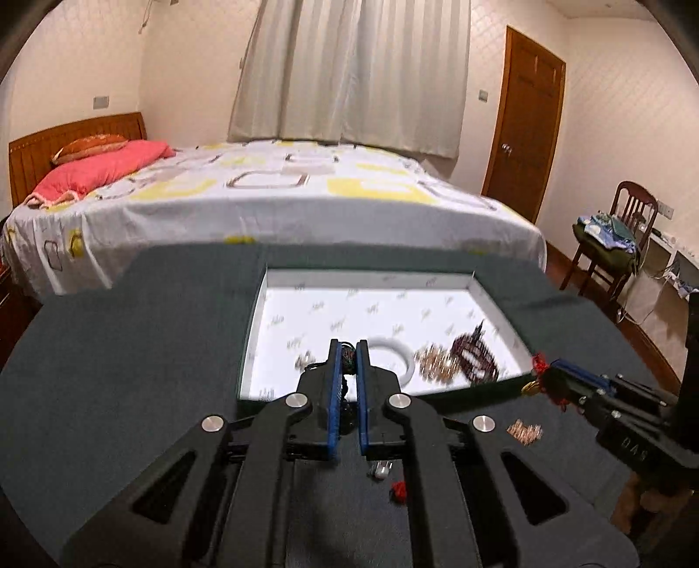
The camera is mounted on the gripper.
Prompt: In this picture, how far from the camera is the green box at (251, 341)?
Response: 10.5 inches

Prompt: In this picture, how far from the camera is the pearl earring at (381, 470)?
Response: 6.9 inches

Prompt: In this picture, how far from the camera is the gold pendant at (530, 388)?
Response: 6.2 inches

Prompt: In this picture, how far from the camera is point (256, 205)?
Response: 21.2 inches

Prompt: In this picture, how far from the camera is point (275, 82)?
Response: 55.7 inches

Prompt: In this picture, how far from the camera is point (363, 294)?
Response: 15.2 inches

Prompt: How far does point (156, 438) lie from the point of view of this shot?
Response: 6.6 inches

